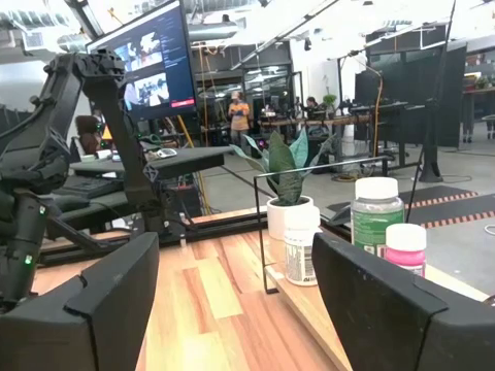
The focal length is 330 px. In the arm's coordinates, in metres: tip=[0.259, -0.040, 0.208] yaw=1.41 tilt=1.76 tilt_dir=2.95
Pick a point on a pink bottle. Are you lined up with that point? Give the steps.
Pink bottle: pixel (403, 235)
Going straight down, the gripper lands: below the image
Offset right in the image ≈ 0.187 m
Offset up in the image ≈ 0.231 m
Image right, in the arm's axes = (cos(yaw), sin(yaw)) = (cos(1.41), sin(1.41)) = (0.160, 0.987)
Image up, in the arm's axes = (-sin(yaw), cos(yaw)) = (-0.987, 0.160)
Move = offset right × image right + offset up × image up = 0.187 × (0.160, 0.987) + 0.231 × (-0.987, 0.160) = (-0.198, 0.222) m
New position = tip + move = (0.259, -0.040) + (-0.198, 0.222) = (0.061, 0.182) m
Distance to move = √((-0.198)² + 0.222²) = 0.297 m
Lined up (within 0.02 m)? 0.297 ≥ 0.02, so no
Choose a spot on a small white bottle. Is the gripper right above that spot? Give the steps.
Small white bottle: pixel (303, 220)
Going straight down, the gripper lands: below the image
Offset right in the image ≈ 0.097 m
Offset up in the image ≈ 0.287 m
Image right, in the arm's axes = (cos(yaw), sin(yaw)) = (cos(1.41), sin(1.41)) = (0.160, 0.987)
Image up, in the arm's axes = (-sin(yaw), cos(yaw)) = (-0.987, 0.160)
Move = offset right × image right + offset up × image up = 0.097 × (0.160, 0.987) + 0.287 × (-0.987, 0.160) = (-0.268, 0.142) m
New position = tip + move = (0.259, -0.040) + (-0.268, 0.142) = (-0.009, 0.102) m
Distance to move = √((-0.268)² + 0.142²) = 0.303 m
Lined up (within 0.02 m)? 0.303 ≥ 0.02, so no
